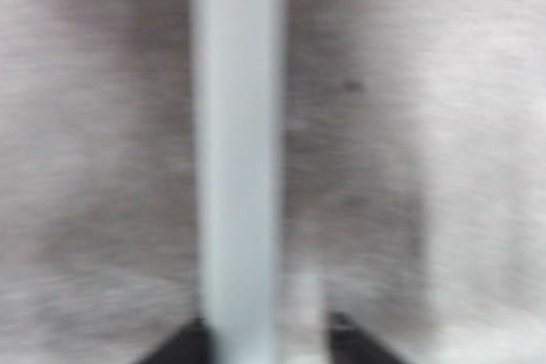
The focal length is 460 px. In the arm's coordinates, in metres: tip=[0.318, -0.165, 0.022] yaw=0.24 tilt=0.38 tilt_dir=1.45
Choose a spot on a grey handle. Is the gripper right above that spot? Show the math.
Grey handle: pixel (236, 195)
Going straight down, the gripper lands at: (273, 346)
Offset right in the image ~ -0.010 m
Offset up in the image ~ 0.040 m
Image right, in the arm's axes = (cos(yaw), sin(yaw)) = (cos(0.24), sin(0.24)) = (0.971, 0.238)
Image up, in the arm's axes = (-sin(yaw), cos(yaw)) = (-0.238, 0.971)
Move = offset right * image right + offset up * image up = -0.010 * (0.971, 0.238) + 0.040 * (-0.238, 0.971) = (-0.019, 0.036) m
Goal = tip + move = (0.318, -0.165) + (-0.019, 0.036) = (0.299, -0.129) m
Length of the move = sqrt((-0.019)**2 + 0.036**2) = 0.041 m
Lined up (within 0.02 m)? 0.041 >= 0.02, so no
